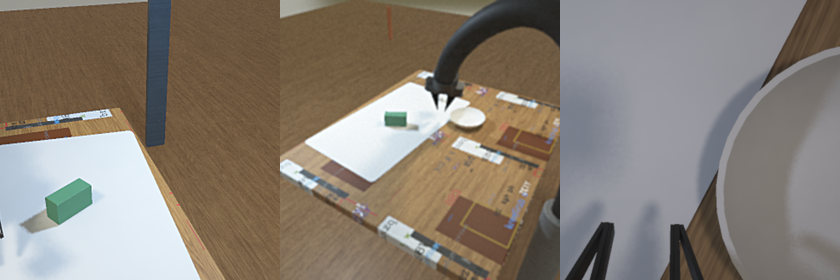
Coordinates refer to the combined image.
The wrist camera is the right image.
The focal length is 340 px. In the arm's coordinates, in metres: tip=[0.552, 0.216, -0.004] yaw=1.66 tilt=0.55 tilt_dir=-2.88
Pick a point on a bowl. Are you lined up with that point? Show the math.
Bowl: at (829, 194)
Where the gripper would land: (660, 206)
Error right in the image ~ 0.080 m
Error up in the image ~ 0.009 m
Image right, in the arm's axes = (cos(yaw), sin(yaw)) = (cos(1.66), sin(1.66)) = (-0.089, 0.996)
Image up, in the arm's axes = (-sin(yaw), cos(yaw)) = (-0.996, -0.089)
Move = error right * image right + error up * image up = 0.080 * (-0.089, 0.996) + 0.009 * (-0.996, -0.089) = (-0.016, 0.079) m
Goal = tip + move = (0.552, 0.216) + (-0.016, 0.079) = (0.536, 0.295) m
Length of the move = sqrt((-0.016)**2 + 0.079**2) = 0.081 m
Lined up (within 0.02 m)? 0.081 >= 0.02, so no
